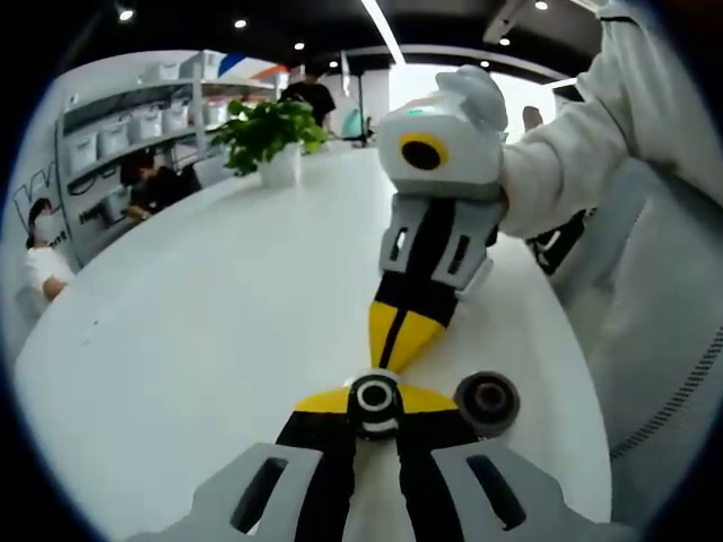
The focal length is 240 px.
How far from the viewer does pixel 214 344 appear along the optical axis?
0.556ft

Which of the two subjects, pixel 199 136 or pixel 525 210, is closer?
pixel 525 210

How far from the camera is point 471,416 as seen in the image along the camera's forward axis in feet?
0.341

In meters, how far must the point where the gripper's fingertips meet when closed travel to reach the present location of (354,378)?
0.018

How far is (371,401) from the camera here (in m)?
0.120

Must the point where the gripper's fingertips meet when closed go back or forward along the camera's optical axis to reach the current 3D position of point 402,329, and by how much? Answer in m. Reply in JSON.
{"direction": "forward", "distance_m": 0.022}

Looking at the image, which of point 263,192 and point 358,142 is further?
point 358,142

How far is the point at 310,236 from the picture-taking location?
33.4cm

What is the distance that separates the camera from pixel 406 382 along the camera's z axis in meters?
0.145

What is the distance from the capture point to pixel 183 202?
2.398 feet

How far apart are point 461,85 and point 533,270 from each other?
23.4 centimetres

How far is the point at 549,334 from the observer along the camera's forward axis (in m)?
0.163

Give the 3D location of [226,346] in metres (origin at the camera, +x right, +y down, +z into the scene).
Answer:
(-0.119, 0.058, 0.169)

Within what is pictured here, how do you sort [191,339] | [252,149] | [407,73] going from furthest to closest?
[407,73]
[252,149]
[191,339]

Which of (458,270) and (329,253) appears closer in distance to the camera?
(458,270)

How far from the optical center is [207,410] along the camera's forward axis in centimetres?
11.9

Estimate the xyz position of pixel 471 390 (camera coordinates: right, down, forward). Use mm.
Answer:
(58, 65, 117)

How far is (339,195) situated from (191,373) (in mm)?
451

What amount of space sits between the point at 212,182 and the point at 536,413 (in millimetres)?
1390

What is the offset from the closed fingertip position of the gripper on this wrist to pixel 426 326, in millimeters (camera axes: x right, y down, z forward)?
(29, -30, 17)

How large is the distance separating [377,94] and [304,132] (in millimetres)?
4792

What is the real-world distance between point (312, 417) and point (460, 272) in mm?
108

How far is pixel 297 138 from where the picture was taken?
0.594m

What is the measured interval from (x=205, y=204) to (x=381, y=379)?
30.45 inches

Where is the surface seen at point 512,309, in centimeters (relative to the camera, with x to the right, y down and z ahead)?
(13.3, 3.1, 19.3)

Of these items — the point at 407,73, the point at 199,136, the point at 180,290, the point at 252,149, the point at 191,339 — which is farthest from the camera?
the point at 407,73

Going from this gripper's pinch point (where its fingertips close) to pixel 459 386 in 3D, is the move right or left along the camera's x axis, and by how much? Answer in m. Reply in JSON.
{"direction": "right", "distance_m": 0.049}
